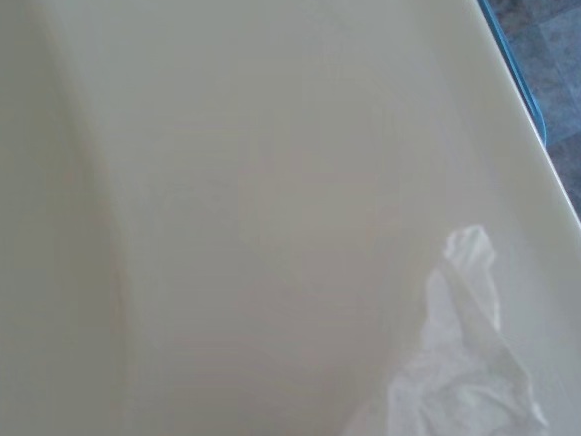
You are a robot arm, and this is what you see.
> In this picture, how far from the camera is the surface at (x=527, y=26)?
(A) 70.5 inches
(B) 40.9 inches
B
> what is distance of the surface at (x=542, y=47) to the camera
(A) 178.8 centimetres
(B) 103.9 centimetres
B
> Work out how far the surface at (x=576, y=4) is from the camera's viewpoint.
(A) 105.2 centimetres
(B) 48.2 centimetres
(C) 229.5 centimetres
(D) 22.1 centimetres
A
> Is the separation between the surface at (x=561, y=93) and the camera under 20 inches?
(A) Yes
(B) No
B
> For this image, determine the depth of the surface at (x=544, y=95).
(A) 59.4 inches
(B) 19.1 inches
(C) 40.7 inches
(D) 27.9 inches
C
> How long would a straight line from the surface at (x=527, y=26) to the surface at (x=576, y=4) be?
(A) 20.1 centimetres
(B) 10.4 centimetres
B
